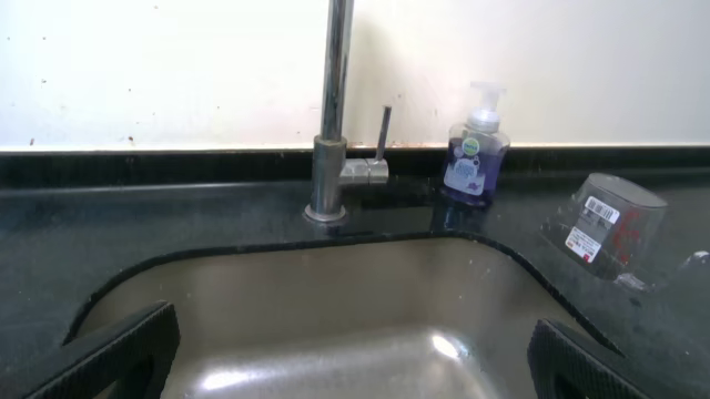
<question>To center the gripper on the blue bottle, go left or right?</question>
<answer>right</answer>
<question>How far forward, along the gripper's axis, is the blue bottle from the tips of the jaws? A rough figure will do.</question>
<answer>0.39 meters</answer>
